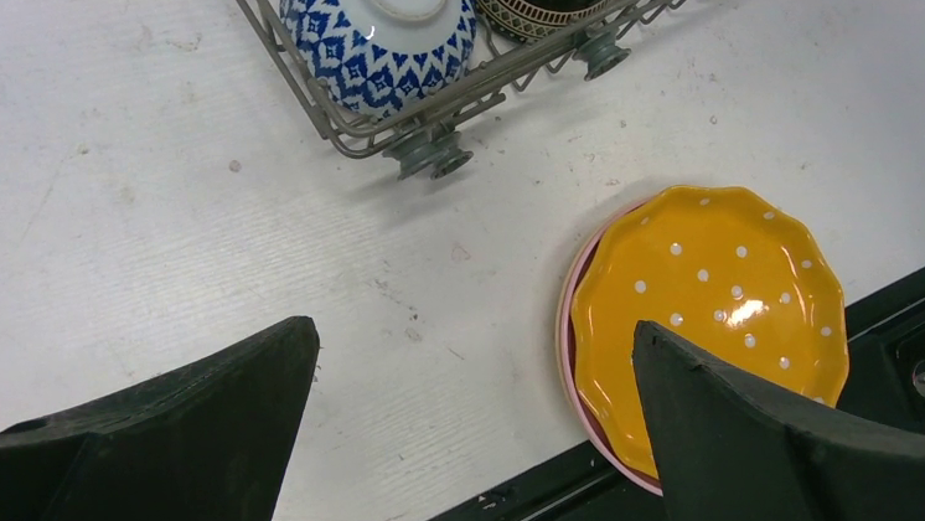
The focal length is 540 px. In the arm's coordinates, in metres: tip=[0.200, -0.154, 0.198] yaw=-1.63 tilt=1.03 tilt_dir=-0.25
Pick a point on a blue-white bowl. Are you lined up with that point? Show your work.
Blue-white bowl: at (380, 19)
Where the gripper would land, going straight down: (395, 331)
Gap right in the picture ~ -0.021 m
Gap up in the picture ~ 0.160 m
Picture right, in the arm's axes = (cos(yaw), sin(yaw)) = (cos(-1.63), sin(-1.63)) = (-0.059, -0.998)
Picture up, in the arm's axes = (-sin(yaw), cos(yaw)) = (0.998, -0.059)
Move = gap right * picture right + gap up * picture up = -0.021 * (-0.059, -0.998) + 0.160 * (0.998, -0.059) = (0.161, 0.012) m
New position = tip + move = (0.200, -0.154) + (0.161, 0.012) = (0.361, -0.142) m
Length of the move = sqrt(0.161**2 + 0.012**2) = 0.161 m
Lined up (within 0.02 m)? 0.161 >= 0.02, so no
